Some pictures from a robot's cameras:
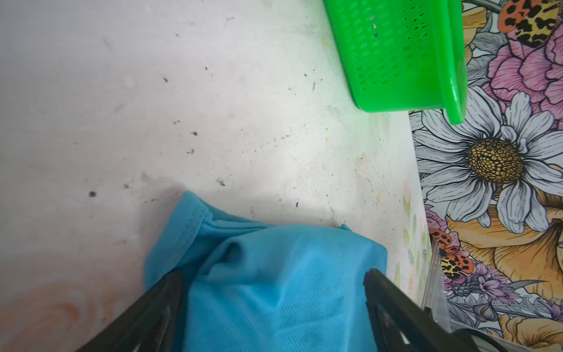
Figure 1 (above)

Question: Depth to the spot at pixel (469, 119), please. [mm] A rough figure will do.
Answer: roughly 445 millimeters

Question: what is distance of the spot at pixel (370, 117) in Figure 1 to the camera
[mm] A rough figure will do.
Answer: roughly 290 millimeters

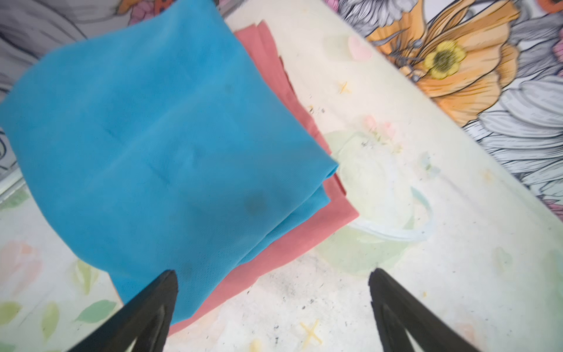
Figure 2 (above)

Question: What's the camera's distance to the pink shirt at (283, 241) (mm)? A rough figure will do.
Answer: roughly 181 millimeters

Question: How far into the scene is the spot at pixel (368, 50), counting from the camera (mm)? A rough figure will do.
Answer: roughly 368 millimeters

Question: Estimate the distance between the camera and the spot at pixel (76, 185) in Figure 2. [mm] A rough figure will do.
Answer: roughly 132 millimeters

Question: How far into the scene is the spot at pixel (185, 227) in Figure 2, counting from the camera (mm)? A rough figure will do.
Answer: roughly 138 millimeters

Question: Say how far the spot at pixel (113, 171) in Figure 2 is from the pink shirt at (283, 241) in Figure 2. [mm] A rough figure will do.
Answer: roughly 140 millimeters

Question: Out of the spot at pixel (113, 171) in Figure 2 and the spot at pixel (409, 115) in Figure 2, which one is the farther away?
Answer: the spot at pixel (409, 115) in Figure 2

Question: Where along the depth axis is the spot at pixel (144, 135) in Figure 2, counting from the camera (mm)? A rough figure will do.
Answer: roughly 145 millimeters

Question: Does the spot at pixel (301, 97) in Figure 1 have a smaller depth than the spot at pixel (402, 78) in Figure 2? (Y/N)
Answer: Y

